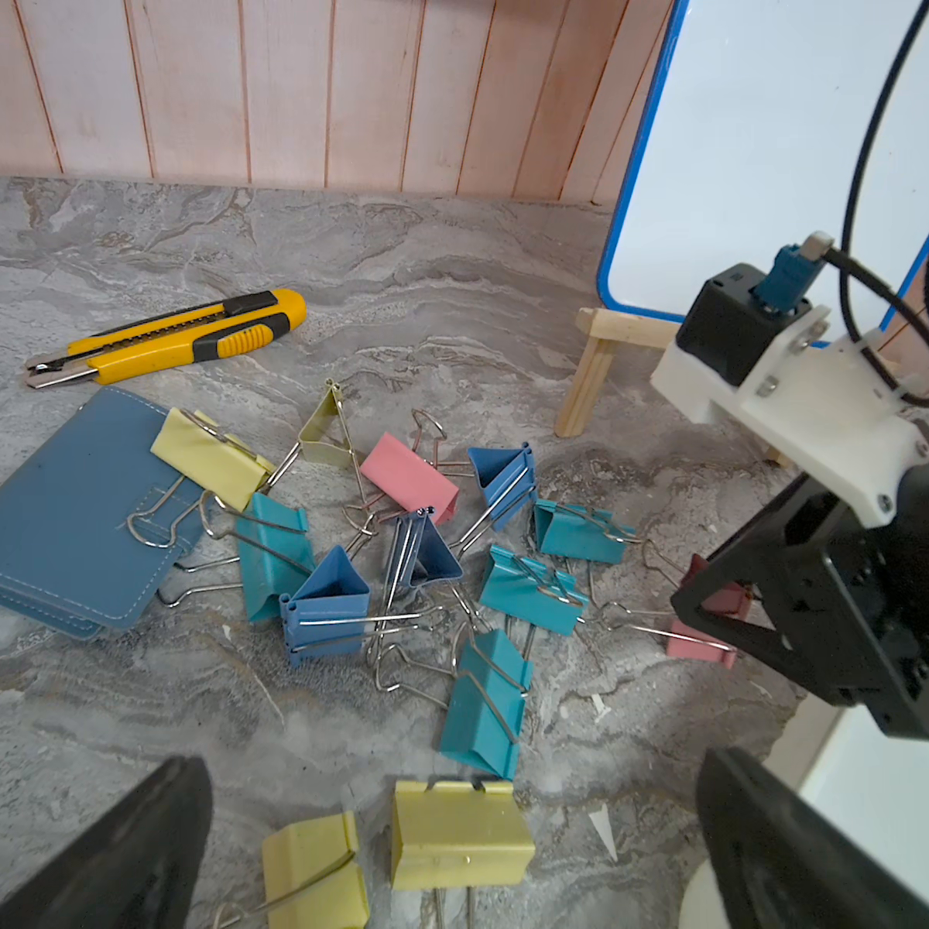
Question: Which is farther out, the pink clip near (398,469) or the yellow clip near (460,843)?
Answer: pink clip

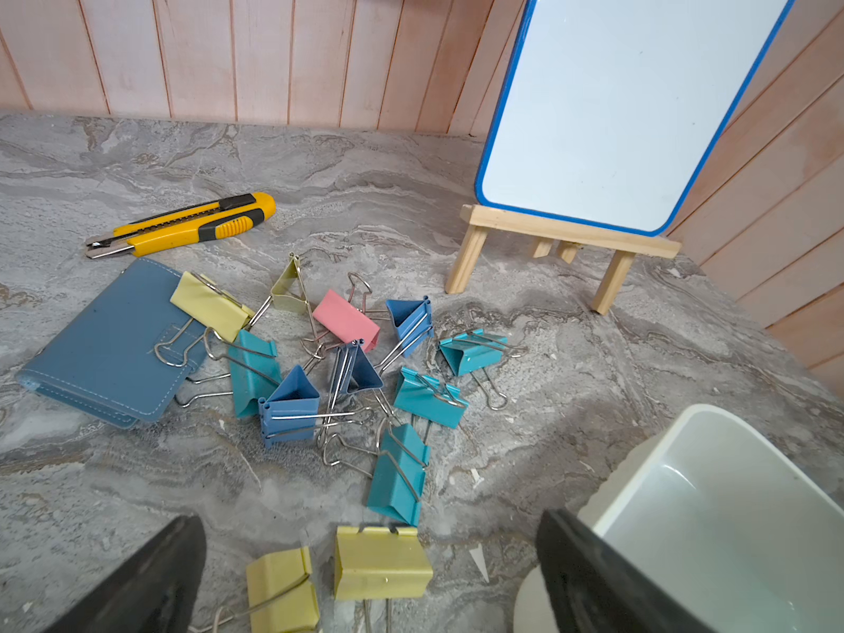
Question: Which is farther out, the yellow clip near (382,563) or the pink clip near (339,317)?
Answer: pink clip

